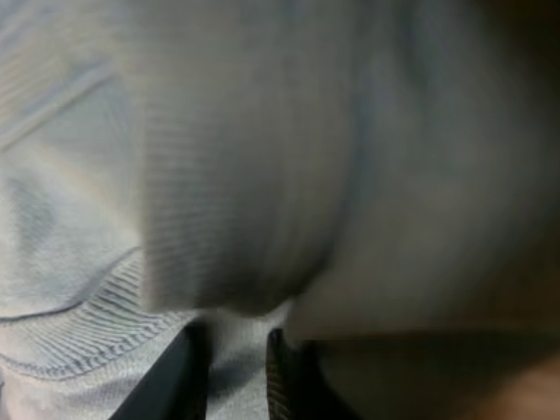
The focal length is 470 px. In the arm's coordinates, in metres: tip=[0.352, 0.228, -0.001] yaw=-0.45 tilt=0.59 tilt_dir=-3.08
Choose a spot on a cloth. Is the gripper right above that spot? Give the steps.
Cloth: at (155, 121)
Where the gripper would land: (235, 354)
Gap right in the picture ≈ -0.020 m
Gap up in the picture ≈ 0.045 m
Picture right, in the arm's axes = (cos(yaw), sin(yaw)) = (cos(-0.45), sin(-0.45)) = (0.900, -0.435)
Picture up, in the arm's axes = (-sin(yaw), cos(yaw)) = (0.435, 0.900)
Move = gap right × picture right + gap up × picture up = -0.020 × (0.900, -0.435) + 0.045 × (0.435, 0.900) = (0.002, 0.049) m
Goal = tip + move = (0.352, 0.228) + (0.002, 0.049) = (0.354, 0.277) m
Length of the move = √(0.002² + 0.049²) = 0.049 m
Lined up (within 0.02 m)? 0.049 ≥ 0.02, so no
